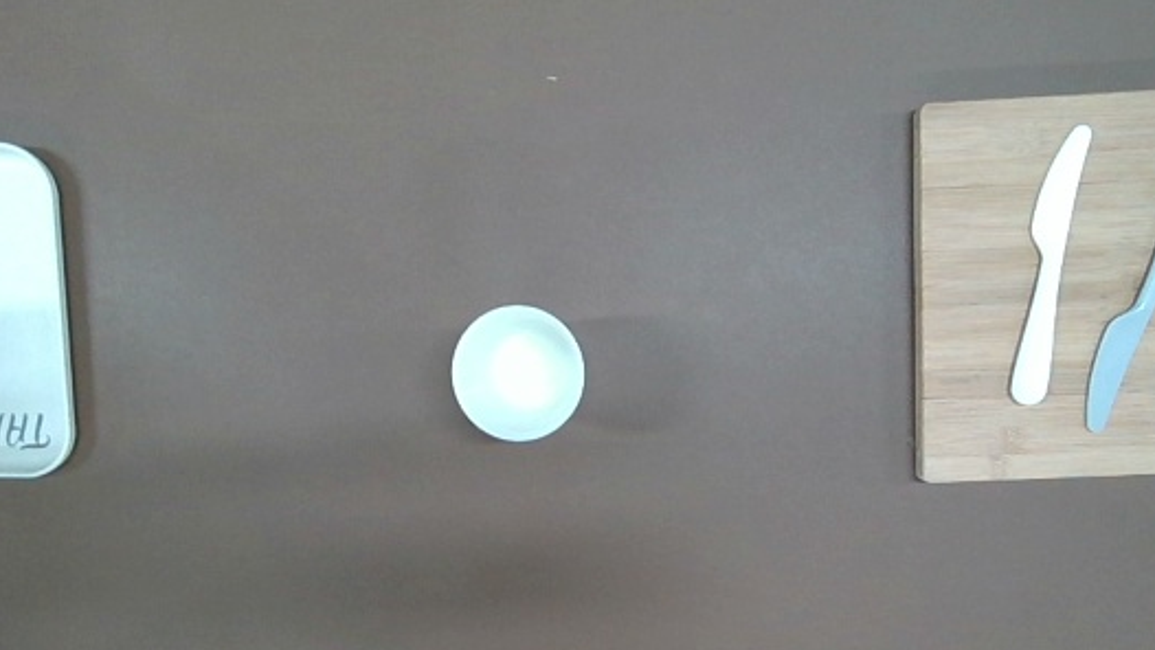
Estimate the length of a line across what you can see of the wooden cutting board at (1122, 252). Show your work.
True size ~ 23.9 cm
Endpoints: (1122, 93), (1122, 473)
Size in pixels = 473 - 93 = 380 px
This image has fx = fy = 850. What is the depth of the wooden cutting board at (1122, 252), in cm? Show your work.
Depth = focal length * true size / size in pixels = 850 * 23.9 / 380 = 53.5 cm
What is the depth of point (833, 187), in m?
0.544
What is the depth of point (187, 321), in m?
0.567
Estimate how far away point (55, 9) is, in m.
0.544
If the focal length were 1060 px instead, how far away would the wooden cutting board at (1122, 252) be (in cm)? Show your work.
Depth = focal length * true size / size in pixels = 1060 * 23.9 / 380 = 66.7 cm
